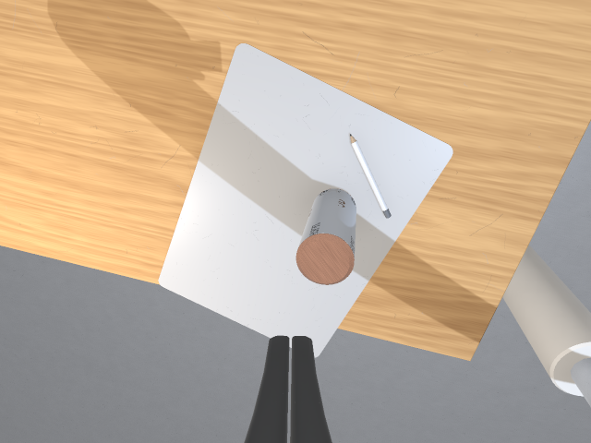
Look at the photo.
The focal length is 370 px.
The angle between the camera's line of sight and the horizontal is 65°.
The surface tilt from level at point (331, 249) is 0°.
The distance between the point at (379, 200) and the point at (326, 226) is 12 centimeters.
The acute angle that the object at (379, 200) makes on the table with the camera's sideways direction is 62°.
